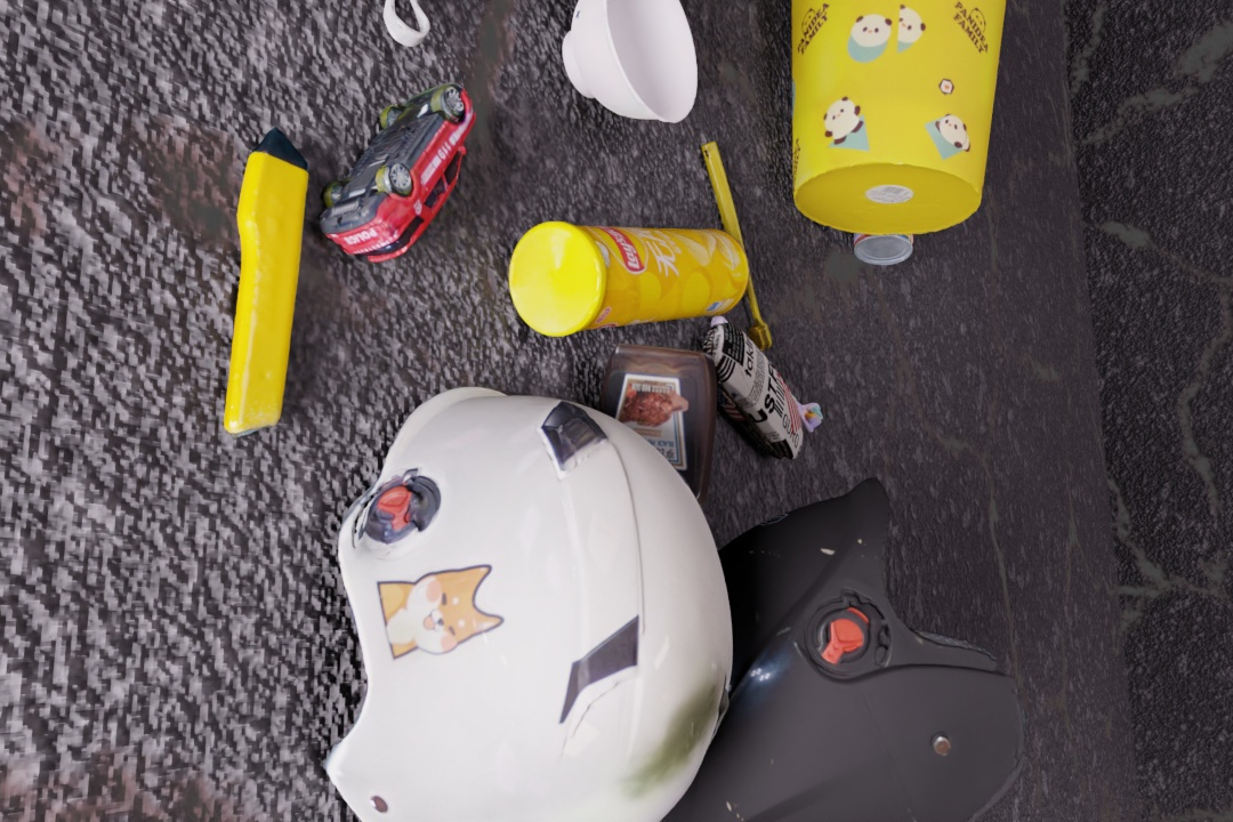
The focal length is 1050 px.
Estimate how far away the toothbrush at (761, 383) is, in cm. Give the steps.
Opposite edges: (702, 342), (803, 442)
True span across the line of sight: about 12.8 cm
Apparent span = sqrt((803 - 702)^2 + (442 - 342)^2) = 142 px
Distance = focal length * true span / apparent span = 1050 * 12.8 / 142 = 94.6 cm
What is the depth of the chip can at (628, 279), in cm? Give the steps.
Opposite edges: (507, 279), (750, 279)
True span across the line of sight: about 17.1 cm
Apparent span = 750 - 507 = 243 px
Distance = focal length * true span / apparent span = 1050 * 17.1 / 243 = 73.9 cm
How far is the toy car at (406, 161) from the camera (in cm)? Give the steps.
Opposite edges: (464, 89), (344, 252)
True span across the line of sight: about 10.9 cm
Apparent span = sqrt((464 - 344)^2 + (252 - 89)^2) = 202 px
Distance = focal length * true span / apparent span = 1050 * 10.9 / 202 = 56.7 cm
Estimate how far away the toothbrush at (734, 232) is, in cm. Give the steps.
Opposite edges: (706, 142), (764, 350)
True span across the line of sight: about 19.1 cm
Apparent span = sqrt((764 - 706)^2 + (350 - 142)^2) = 216 px
Distance = focal length * true span / apparent span = 1050 * 19.1 / 216 = 92.8 cm
